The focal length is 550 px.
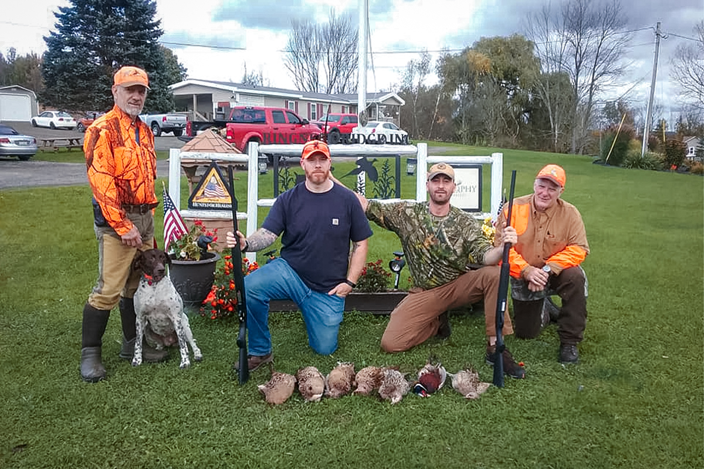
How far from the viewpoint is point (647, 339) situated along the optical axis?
4.41 m

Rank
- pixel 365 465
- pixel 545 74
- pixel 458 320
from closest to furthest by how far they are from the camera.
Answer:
pixel 365 465 < pixel 458 320 < pixel 545 74

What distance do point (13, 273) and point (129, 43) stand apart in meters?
19.7

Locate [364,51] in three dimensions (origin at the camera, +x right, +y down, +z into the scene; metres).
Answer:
(0.15, -2.35, 7.05)

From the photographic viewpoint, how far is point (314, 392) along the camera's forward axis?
10.9 ft

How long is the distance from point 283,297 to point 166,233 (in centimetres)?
141

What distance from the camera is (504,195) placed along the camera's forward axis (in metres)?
5.77

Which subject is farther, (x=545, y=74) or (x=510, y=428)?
(x=545, y=74)

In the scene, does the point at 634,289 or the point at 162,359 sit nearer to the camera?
the point at 162,359

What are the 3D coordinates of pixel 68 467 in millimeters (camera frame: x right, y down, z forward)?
(-1389, 1145, 2699)

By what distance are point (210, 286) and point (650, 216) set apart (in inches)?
390

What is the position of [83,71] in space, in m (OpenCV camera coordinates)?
(-11.30, -6.84, 23.11)

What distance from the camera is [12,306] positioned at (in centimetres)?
502

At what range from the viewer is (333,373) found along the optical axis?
346 cm

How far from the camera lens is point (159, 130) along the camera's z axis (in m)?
29.5

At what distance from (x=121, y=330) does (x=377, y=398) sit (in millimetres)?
2328

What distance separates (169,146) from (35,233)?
54.4 ft

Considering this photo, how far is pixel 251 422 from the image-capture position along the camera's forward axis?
10.1 ft

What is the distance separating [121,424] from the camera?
3.07 metres

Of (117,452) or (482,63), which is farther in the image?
(482,63)

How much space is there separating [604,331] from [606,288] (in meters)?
1.48

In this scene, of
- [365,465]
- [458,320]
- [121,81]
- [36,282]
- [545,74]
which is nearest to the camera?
[365,465]

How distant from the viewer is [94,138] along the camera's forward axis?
3.33 meters
